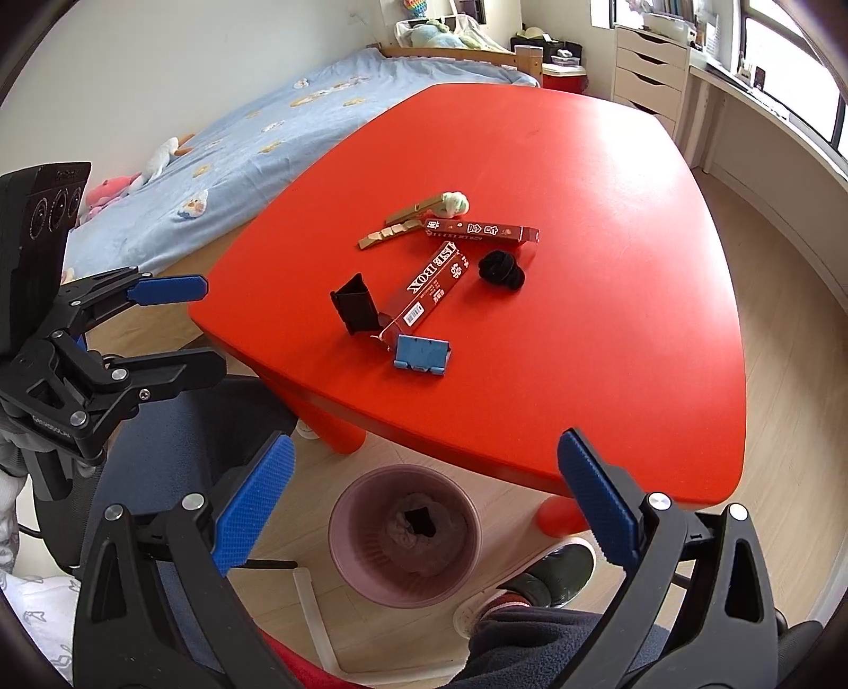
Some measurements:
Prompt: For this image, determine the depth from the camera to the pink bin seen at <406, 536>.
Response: 52cm

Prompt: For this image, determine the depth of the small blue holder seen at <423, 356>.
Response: 20cm

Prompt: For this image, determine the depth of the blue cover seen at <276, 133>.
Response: 75cm

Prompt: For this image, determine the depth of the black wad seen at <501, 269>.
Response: 22cm

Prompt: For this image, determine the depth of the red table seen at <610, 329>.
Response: 20cm

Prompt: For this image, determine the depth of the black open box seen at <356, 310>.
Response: 21cm

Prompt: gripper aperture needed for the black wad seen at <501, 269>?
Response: 3cm

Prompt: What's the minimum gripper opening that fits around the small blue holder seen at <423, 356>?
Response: 2cm

